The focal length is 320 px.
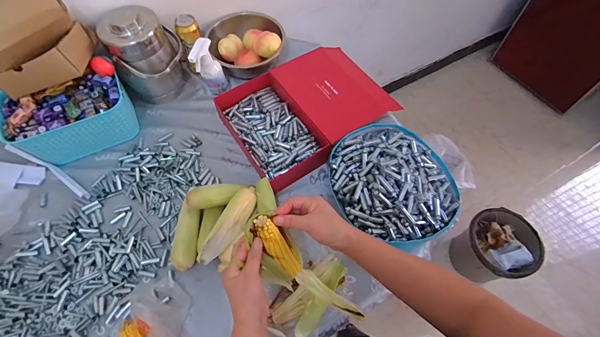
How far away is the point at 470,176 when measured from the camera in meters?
1.595

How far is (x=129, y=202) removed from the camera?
2.596ft

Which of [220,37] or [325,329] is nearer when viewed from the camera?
[325,329]

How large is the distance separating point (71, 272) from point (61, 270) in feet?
0.084

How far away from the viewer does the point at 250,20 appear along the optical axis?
38.49 inches

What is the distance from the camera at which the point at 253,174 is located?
0.838m

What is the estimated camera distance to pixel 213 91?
96.0 centimetres

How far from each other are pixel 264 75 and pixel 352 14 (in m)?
0.705

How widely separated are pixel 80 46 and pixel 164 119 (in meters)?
0.257

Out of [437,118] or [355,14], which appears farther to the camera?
[437,118]

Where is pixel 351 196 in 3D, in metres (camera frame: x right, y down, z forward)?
(0.114, 0.062, 0.700)

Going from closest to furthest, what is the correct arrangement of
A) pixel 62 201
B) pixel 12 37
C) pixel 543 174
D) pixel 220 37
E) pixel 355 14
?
pixel 12 37 → pixel 62 201 → pixel 220 37 → pixel 355 14 → pixel 543 174

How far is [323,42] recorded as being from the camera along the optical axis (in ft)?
4.752

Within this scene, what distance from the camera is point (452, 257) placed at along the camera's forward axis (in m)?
1.517

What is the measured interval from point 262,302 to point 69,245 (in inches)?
22.24

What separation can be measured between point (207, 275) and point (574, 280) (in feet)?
5.317

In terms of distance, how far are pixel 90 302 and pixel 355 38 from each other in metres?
1.424

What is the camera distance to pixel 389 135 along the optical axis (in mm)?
803

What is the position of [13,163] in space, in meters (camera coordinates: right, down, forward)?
(-0.760, -0.012, 0.846)

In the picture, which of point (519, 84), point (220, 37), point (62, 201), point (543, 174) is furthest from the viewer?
point (519, 84)

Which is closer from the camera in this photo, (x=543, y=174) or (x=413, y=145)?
(x=413, y=145)

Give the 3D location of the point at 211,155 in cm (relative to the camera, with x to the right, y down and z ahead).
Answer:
(-23.9, -3.6, 86.1)

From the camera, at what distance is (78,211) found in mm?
784
